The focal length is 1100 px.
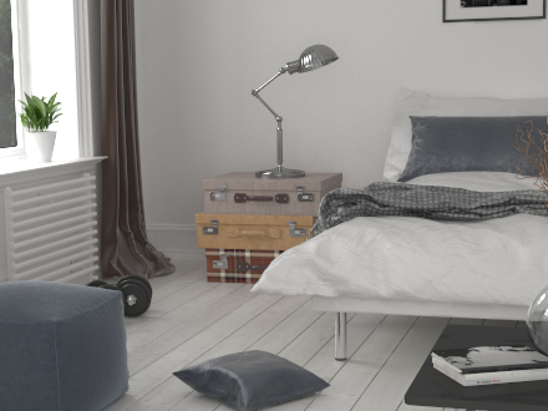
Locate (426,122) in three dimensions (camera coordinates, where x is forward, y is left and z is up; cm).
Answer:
(576, -79, 43)

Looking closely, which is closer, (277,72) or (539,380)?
(539,380)

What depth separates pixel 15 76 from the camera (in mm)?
5897

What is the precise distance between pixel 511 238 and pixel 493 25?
2415 mm

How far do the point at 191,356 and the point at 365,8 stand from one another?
2.71 m

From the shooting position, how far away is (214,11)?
6494mm

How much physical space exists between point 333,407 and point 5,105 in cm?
297

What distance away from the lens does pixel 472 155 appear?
551 cm

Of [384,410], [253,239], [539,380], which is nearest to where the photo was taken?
[539,380]

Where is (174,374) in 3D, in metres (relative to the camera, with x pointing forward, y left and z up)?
(3.76, 0.34, -0.58)

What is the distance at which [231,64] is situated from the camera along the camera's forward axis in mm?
6501

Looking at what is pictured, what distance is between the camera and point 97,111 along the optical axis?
6.06 m

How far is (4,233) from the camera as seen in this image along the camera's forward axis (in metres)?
5.10

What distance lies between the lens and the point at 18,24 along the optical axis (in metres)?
5.88

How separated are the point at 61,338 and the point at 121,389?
44cm

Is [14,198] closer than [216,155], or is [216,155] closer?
[14,198]

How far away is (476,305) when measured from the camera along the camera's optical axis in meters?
3.97

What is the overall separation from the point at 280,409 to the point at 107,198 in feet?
8.79

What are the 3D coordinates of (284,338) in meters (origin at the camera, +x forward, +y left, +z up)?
(4.61, -0.04, -0.55)

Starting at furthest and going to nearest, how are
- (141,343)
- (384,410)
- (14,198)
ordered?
(14,198) > (141,343) > (384,410)

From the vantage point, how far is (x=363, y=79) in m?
6.30

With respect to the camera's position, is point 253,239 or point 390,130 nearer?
point 253,239

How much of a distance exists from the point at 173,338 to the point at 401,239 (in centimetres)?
115
